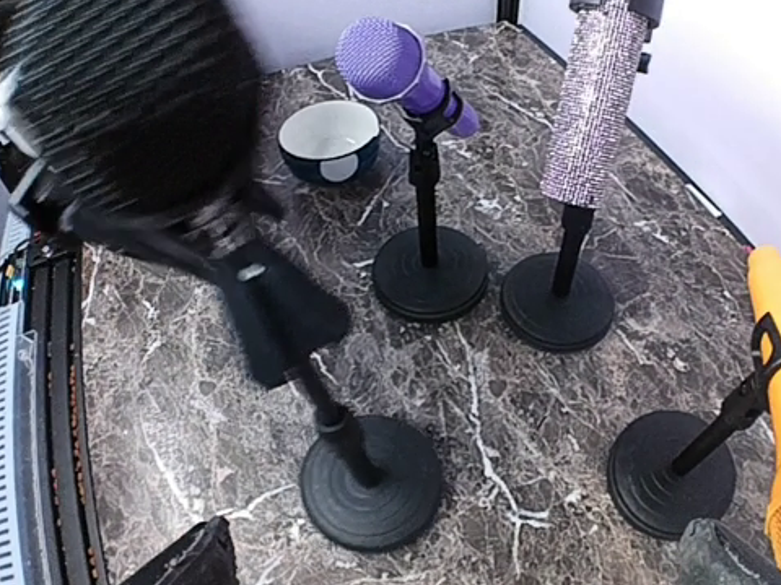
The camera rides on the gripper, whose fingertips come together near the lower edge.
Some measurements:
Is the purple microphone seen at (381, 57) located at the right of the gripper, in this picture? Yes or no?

No

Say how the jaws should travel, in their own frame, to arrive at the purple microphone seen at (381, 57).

4.0 cm left; 7.2 cm up; 24.0 cm forward

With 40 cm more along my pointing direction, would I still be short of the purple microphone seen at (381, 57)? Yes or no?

No

